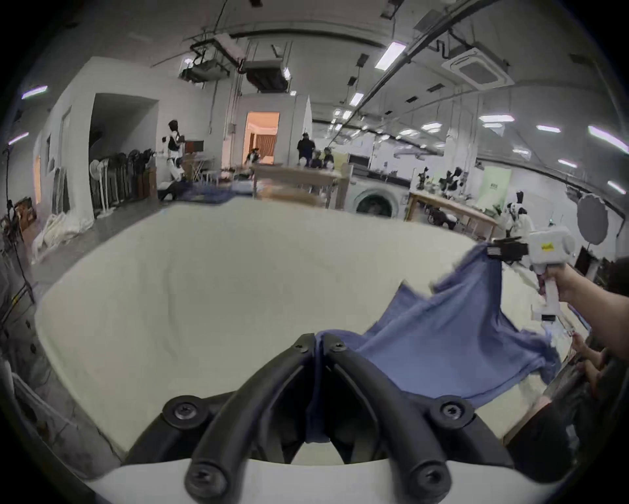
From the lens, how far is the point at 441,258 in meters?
0.650

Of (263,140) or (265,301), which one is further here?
(263,140)

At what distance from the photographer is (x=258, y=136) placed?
5357 mm

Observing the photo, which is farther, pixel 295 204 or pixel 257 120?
pixel 257 120

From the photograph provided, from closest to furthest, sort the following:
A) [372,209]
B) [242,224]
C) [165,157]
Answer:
1. [242,224]
2. [372,209]
3. [165,157]

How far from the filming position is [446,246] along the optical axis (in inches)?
31.97

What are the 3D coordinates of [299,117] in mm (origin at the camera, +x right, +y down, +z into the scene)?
(-504, -4377, 5036)

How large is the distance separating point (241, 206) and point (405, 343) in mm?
864

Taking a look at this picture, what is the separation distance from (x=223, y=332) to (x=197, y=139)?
20.275ft

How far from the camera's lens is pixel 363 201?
1588 mm

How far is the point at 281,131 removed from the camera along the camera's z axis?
5238mm

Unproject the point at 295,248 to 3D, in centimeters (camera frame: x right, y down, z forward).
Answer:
(-5.5, -1.1, 53.4)

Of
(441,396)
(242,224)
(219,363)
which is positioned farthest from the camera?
(242,224)

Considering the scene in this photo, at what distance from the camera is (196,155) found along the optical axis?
4035 mm

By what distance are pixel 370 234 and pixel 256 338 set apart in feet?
2.064

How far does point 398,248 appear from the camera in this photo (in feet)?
2.170

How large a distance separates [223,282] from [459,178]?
5.018 m

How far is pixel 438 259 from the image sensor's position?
0.644 m

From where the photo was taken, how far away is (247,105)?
4.668m

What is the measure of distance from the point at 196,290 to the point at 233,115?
6.661 m

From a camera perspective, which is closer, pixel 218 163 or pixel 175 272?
pixel 175 272

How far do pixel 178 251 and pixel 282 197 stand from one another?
4.892 ft

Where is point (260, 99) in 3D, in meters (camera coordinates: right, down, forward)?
(-1.764, -4.998, 4.618)
